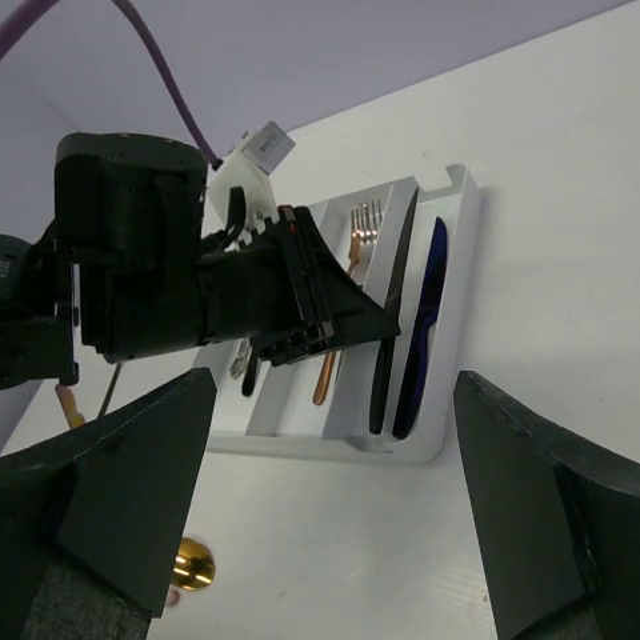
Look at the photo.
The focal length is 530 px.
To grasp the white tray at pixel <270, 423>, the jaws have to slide left.
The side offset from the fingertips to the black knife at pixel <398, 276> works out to 45 millimetres to the right.
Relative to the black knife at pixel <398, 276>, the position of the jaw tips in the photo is lower.
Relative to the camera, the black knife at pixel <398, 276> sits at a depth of 466 millimetres.
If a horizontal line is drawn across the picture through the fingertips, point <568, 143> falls above it.
